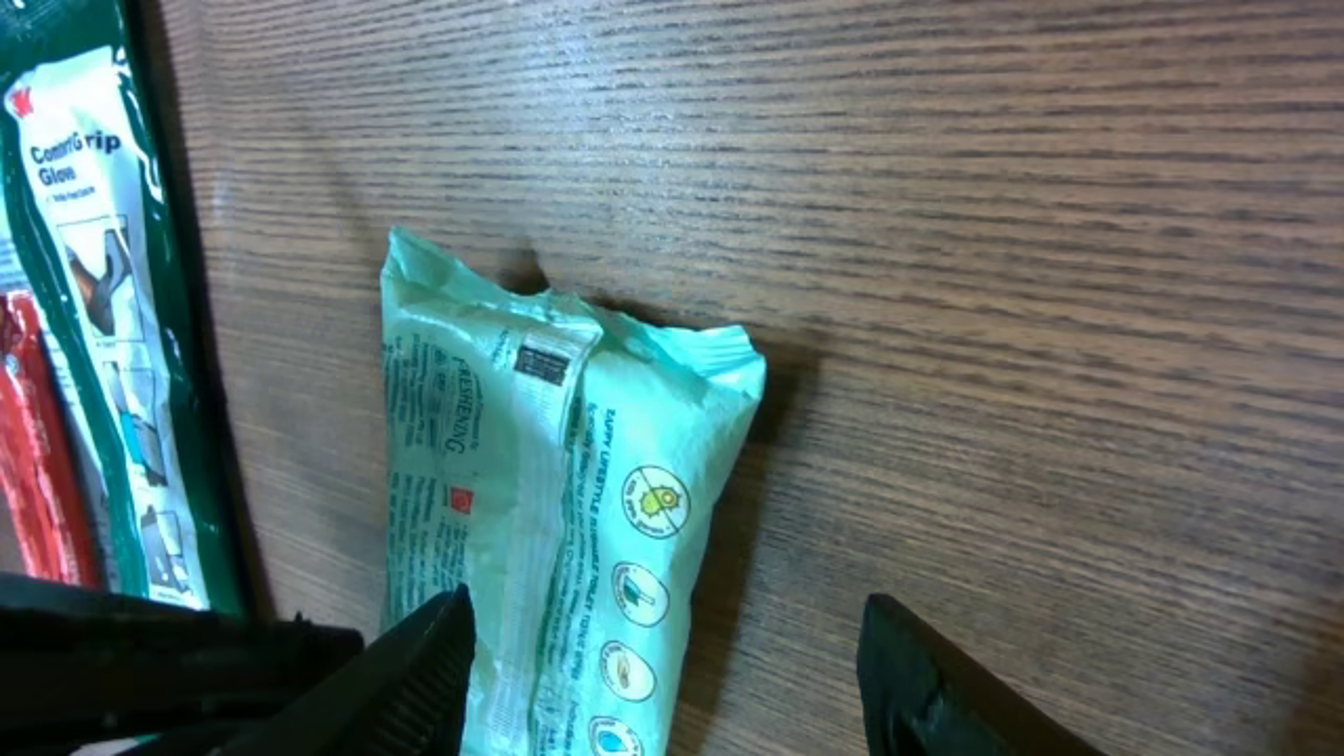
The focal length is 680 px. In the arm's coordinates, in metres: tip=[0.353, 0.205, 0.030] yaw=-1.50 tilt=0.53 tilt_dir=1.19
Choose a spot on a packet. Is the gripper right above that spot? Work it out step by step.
Packet: at (572, 410)
Spot straight below the gripper: (768, 518)
Gap right in the image ≈ -0.026 m
Gap up in the image ≈ 0.024 m
Image right, in the arm's axes = (cos(yaw), sin(yaw)) = (cos(-1.50), sin(-1.50)) = (0.071, -0.997)
Image up, in the arm's axes = (-sin(yaw), cos(yaw)) = (0.997, 0.071)
Move = gap right * image right + gap up * image up = -0.026 * (0.071, -0.997) + 0.024 * (0.997, 0.071) = (0.022, 0.028) m
Goal = tip + move = (0.353, 0.205) + (0.022, 0.028) = (0.375, 0.233) m
Length of the move = sqrt(0.022^2 + 0.028^2) = 0.036 m
Lined up (within 0.02 m)? 0.036 >= 0.02, so no
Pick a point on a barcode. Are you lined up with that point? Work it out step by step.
Barcode: at (538, 364)
Spot straight below the gripper: (768, 518)
Gap right in the image ≈ -0.033 m
Gap up in the image ≈ 0.031 m
Image right, in the arm's axes = (cos(yaw), sin(yaw)) = (cos(-1.50), sin(-1.50)) = (0.071, -0.997)
Image up, in the arm's axes = (-sin(yaw), cos(yaw)) = (0.997, 0.071)
Move = gap right * image right + gap up * image up = -0.033 * (0.071, -0.997) + 0.031 * (0.997, 0.071) = (0.029, 0.035) m
Goal = tip + move = (0.353, 0.205) + (0.029, 0.035) = (0.382, 0.240) m
Length of the move = sqrt(0.029^2 + 0.035^2) = 0.045 m
Lined up (within 0.02 m)? 0.045 >= 0.02, so no
